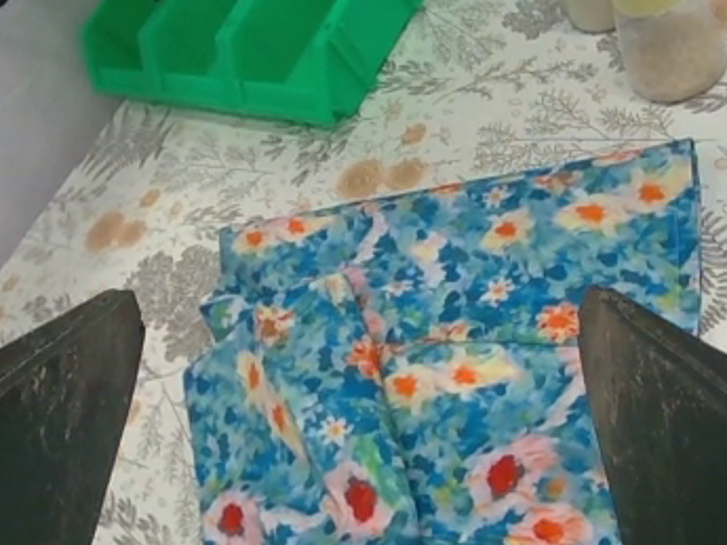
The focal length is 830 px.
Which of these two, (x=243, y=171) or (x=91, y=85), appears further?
(x=91, y=85)

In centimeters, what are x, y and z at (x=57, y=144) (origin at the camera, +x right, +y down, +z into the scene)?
(-33.0, -13.9, 88.6)

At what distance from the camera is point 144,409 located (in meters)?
0.631

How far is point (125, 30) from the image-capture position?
0.880 metres

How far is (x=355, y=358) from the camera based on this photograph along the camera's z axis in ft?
1.726

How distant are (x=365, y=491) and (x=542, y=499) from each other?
95mm

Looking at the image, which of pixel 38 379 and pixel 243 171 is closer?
pixel 38 379

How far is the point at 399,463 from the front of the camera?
467 mm

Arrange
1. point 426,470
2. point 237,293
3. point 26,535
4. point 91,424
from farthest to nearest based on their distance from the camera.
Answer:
point 237,293, point 426,470, point 91,424, point 26,535

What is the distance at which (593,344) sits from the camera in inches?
5.64

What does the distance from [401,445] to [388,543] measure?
0.077 meters

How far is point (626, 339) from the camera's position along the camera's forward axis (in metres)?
0.125

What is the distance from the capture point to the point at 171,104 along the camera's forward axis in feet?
2.752

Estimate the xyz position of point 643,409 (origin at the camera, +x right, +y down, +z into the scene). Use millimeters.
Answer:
(39, 19, 118)

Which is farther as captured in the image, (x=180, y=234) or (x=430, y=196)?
(x=180, y=234)

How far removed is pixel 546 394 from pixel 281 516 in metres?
0.166

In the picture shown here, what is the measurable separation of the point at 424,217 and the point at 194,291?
21.0cm

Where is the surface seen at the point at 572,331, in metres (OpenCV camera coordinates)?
(0.120, 0.033, 0.480)

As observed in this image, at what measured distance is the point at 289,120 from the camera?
0.724 meters

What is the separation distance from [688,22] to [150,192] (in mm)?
497

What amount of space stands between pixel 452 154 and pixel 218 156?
24.5cm

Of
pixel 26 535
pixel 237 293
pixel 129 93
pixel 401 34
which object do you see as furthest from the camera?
pixel 129 93

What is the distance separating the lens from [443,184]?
0.596m
